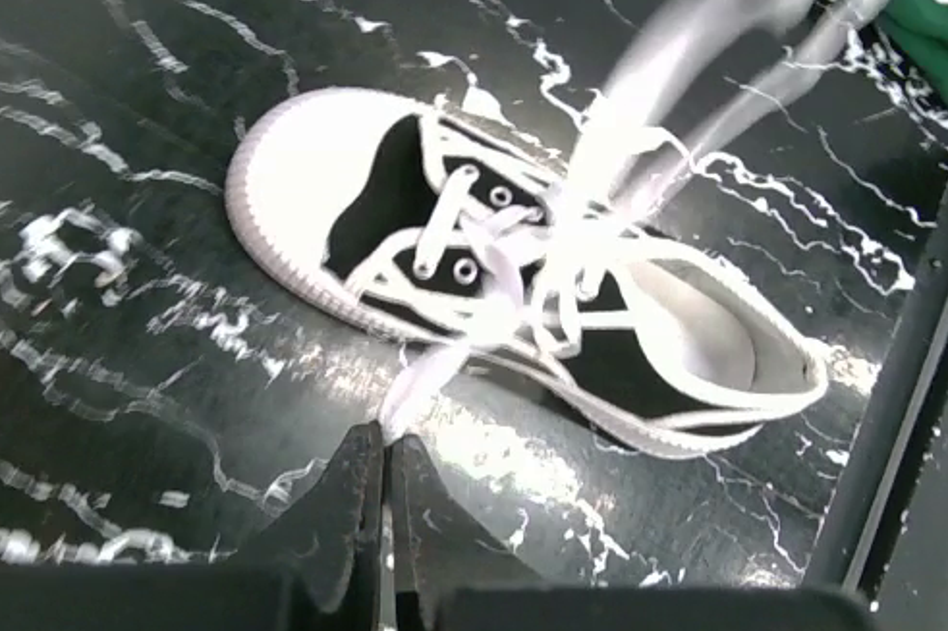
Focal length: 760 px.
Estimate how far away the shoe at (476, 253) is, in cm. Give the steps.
Actual span: about 23.7 cm
Edge pixels: (239, 148), (813, 403)
Span in pixels = sqrt((813 - 239)^2 + (403 - 148)^2) = 628 px
Distance = focal length * actual span / span in pixels = 760 * 23.7 / 628 = 28.7 cm
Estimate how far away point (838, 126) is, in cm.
39.9
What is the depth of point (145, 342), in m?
0.308
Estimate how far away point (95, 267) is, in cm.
30.5
